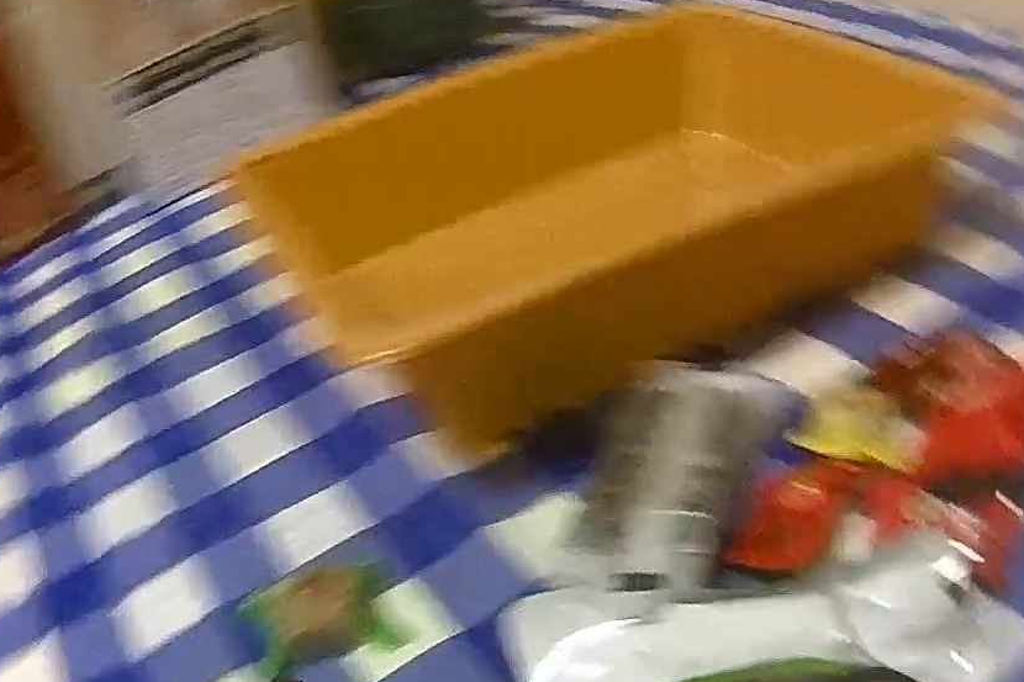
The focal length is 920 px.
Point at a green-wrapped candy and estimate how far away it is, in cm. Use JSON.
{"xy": [320, 616], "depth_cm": 23.7}
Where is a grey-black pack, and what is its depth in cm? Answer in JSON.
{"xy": [677, 459], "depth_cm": 25.4}
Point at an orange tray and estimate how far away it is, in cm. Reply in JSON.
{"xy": [861, 209], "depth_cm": 31.1}
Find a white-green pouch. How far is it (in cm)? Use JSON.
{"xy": [714, 662], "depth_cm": 20.2}
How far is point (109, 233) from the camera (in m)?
0.504
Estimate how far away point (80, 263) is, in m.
0.474
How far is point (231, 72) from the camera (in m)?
0.506
